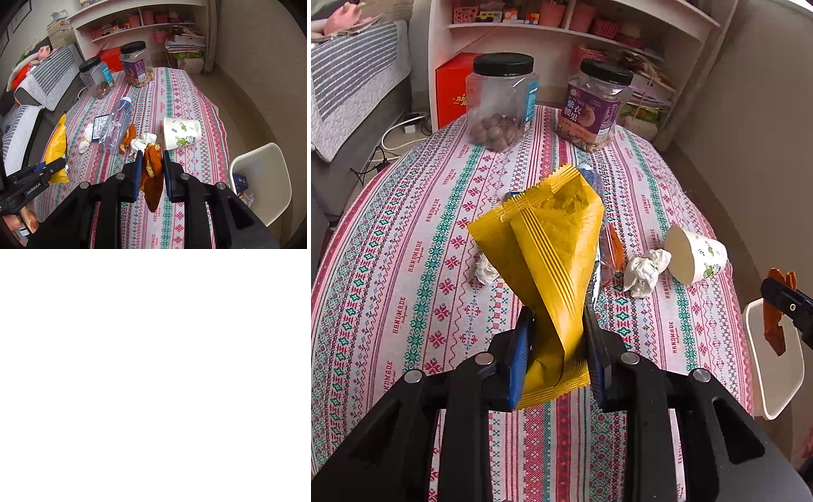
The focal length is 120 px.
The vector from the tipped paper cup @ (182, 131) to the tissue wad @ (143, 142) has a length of 9 cm.
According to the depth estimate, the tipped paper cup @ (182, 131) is 25 cm from the camera.
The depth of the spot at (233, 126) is 58 cm.
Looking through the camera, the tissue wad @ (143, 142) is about 27 cm away.
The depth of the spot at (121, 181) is 7 cm.
